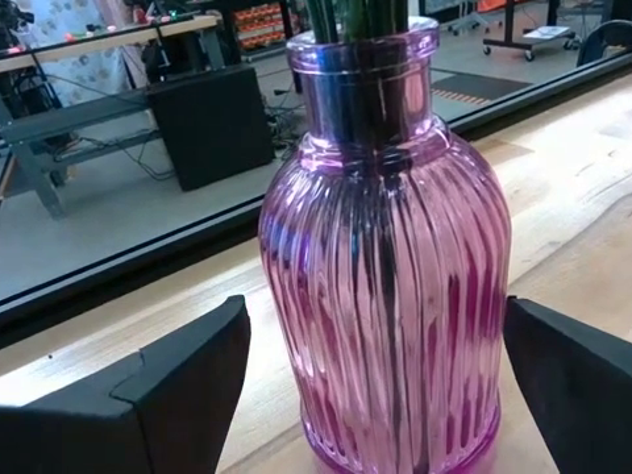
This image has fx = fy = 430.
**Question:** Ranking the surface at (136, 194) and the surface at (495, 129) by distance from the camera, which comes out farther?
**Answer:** surface at (136, 194)

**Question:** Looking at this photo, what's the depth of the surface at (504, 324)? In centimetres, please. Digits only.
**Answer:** 10.3

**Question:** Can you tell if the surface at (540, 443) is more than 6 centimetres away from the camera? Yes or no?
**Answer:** yes

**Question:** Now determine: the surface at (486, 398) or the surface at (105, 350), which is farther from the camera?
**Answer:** surface at (105, 350)

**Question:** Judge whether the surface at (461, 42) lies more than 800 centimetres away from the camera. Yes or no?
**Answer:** no

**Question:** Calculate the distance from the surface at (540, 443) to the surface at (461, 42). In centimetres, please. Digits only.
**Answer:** 508.2

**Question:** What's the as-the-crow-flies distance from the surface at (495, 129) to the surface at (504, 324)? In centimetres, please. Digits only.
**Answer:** 29.4

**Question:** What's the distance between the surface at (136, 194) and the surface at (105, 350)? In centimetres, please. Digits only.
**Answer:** 258.4

